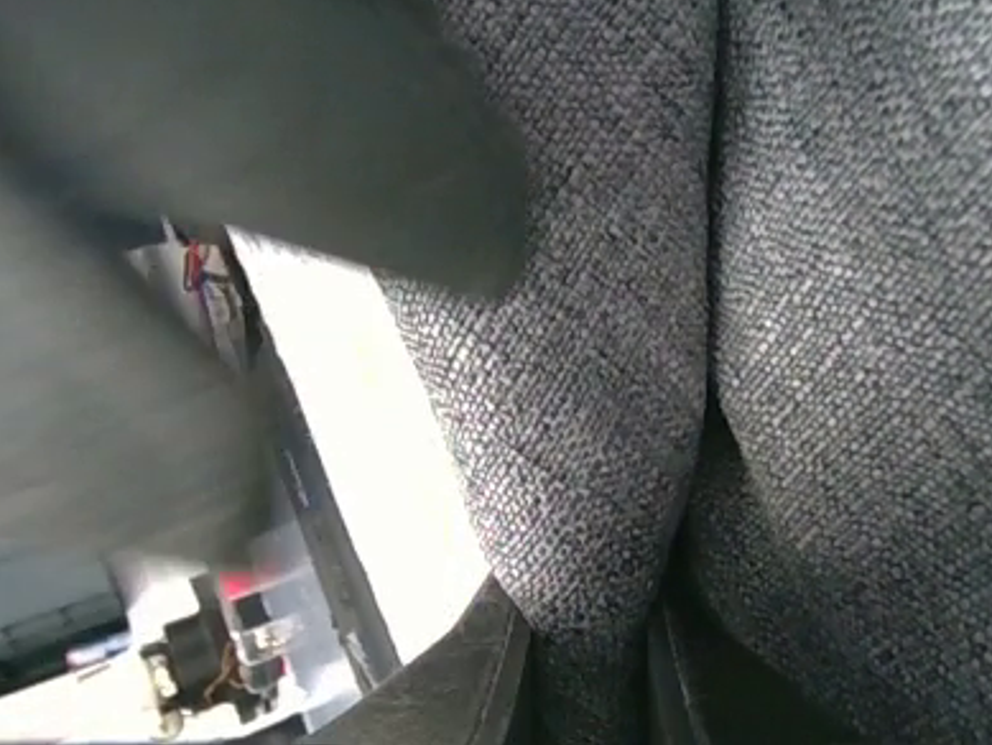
- how far left or right do the fingers have to go to be in line with the cloth at <977, 274>
Use inches.
- right by 1.3 inches
